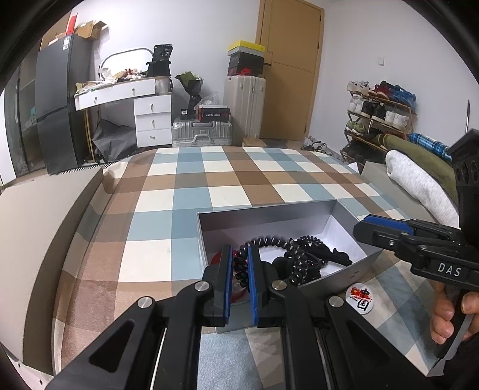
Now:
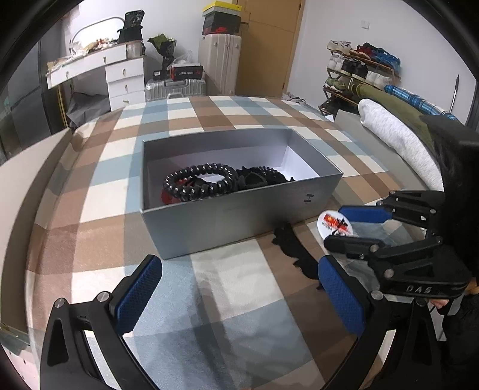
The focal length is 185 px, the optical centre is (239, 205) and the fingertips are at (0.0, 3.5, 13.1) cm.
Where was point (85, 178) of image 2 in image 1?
[120, 229]
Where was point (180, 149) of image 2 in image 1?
[232, 222]
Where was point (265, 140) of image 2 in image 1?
[311, 211]
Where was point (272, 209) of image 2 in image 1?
[324, 288]
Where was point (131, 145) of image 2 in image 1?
[169, 199]
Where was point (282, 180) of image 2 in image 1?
[327, 254]
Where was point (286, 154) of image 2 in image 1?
[329, 222]
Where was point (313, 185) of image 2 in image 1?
[361, 264]
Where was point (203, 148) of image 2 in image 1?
[254, 221]
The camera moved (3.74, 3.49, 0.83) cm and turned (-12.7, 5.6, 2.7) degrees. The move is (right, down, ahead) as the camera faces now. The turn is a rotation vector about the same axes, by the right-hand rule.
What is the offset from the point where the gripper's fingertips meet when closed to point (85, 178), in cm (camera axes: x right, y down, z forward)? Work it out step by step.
In image 1: (120, 229)
Lens distortion: too large to triangulate
Estimated depth ~ 20.0 cm
Right of the camera ~ -22.9 cm
Down from the camera ~ -4.0 cm
From the fingertips = (right, down, depth) - fingertips = (-22.9, -4.0, 20.0) - (0.0, 3.5, 13.1) = (-22.9, -7.5, 6.9) cm
If I closed now, would that point be between the fingertips? no
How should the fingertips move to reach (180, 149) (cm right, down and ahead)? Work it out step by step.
In image 1: (232, 222)
Lens distortion: too large to triangulate
Estimated depth ~ 18.2 cm
Right of the camera ~ -6.3 cm
Down from the camera ~ -5.8 cm
From the fingertips = (right, down, depth) - fingertips = (-6.3, -5.8, 18.2) - (0.0, 3.5, 13.1) = (-6.3, -9.3, 5.1) cm
If I closed now, would that point be between the fingertips? no
